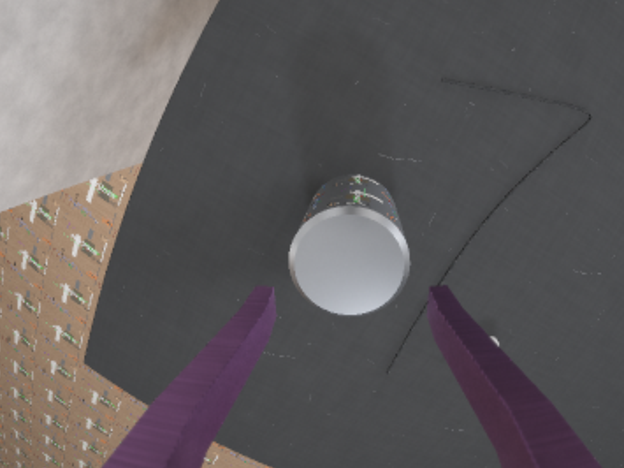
the can axial distance ahead of gripper = 76 millimeters.
fingertip advance needed to reach the point at column 308, row 289 = 75 millimeters.
the point at column 352, row 243 camera distance = 233 millimeters.
TCP to the point at column 227, row 27 along tool axis = 193 millimeters.
